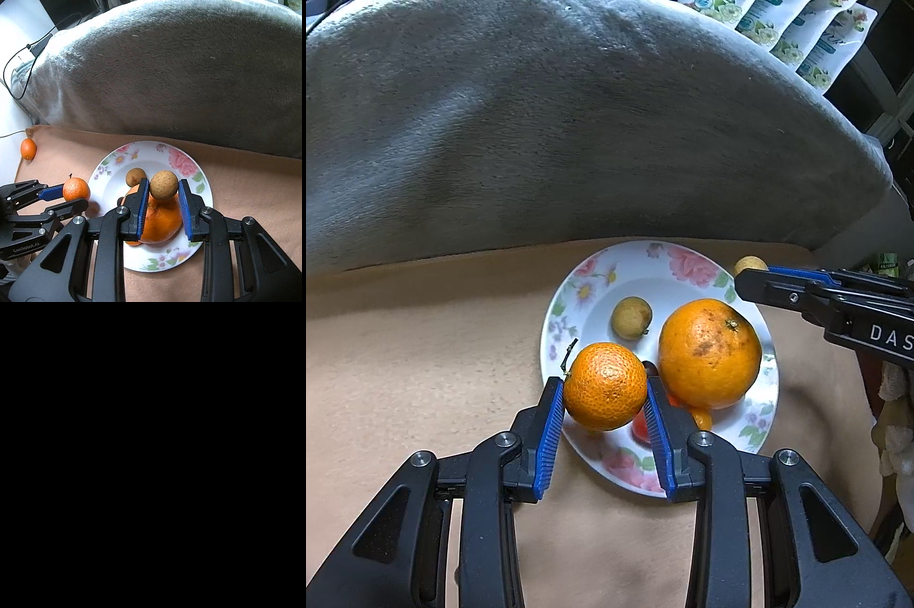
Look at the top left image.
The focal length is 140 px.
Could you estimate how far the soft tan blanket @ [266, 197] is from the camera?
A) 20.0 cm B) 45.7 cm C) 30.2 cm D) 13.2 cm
D
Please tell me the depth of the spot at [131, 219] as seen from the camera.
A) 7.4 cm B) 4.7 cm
A
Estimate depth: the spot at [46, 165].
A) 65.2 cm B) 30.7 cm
B
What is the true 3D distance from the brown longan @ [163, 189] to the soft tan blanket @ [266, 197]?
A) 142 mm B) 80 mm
A
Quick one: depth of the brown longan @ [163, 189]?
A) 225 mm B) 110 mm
B
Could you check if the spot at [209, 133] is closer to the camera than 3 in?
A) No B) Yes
A
